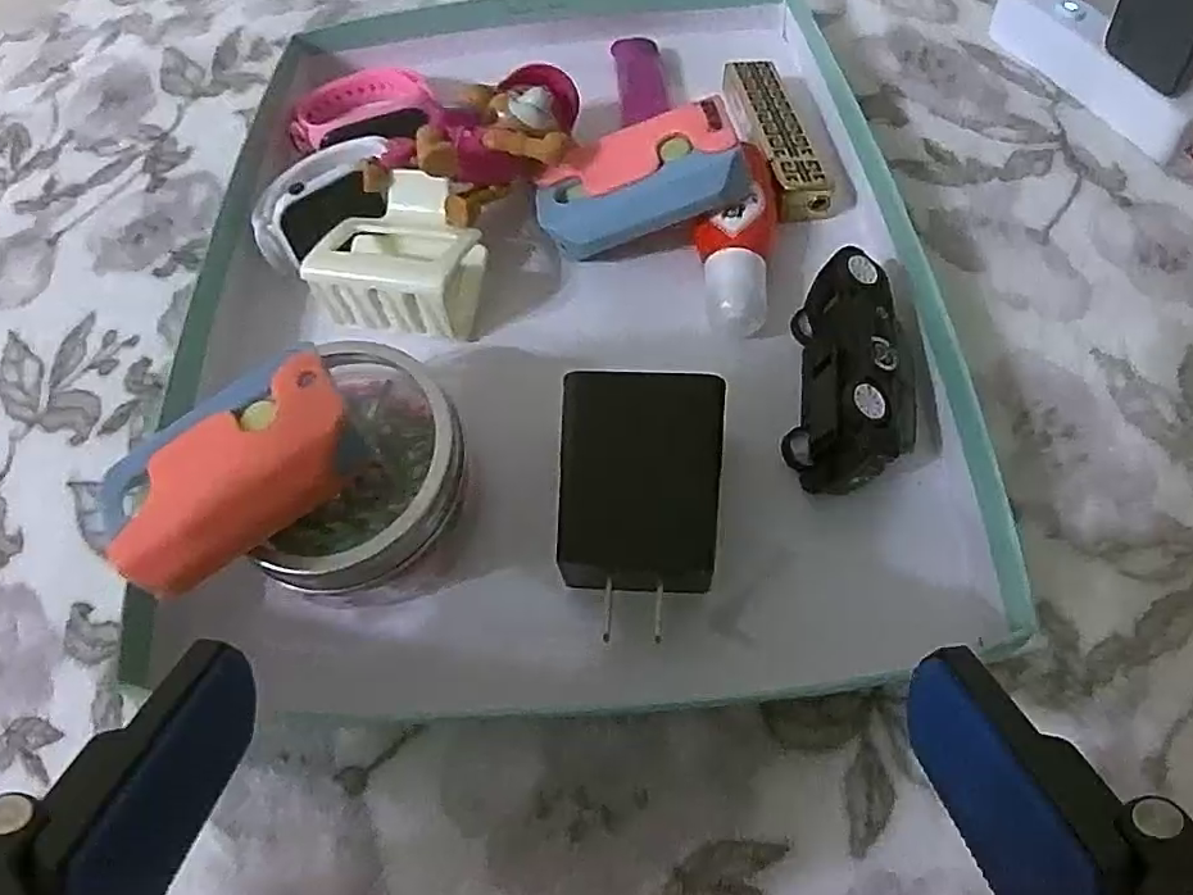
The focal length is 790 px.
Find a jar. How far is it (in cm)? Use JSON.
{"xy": [364, 545], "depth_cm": 18.8}
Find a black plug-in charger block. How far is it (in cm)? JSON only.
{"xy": [642, 441], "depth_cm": 19.6}
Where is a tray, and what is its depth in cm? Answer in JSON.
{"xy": [834, 591], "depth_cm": 20.0}
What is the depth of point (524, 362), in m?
0.247
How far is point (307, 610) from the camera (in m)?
0.211
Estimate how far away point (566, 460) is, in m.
0.195
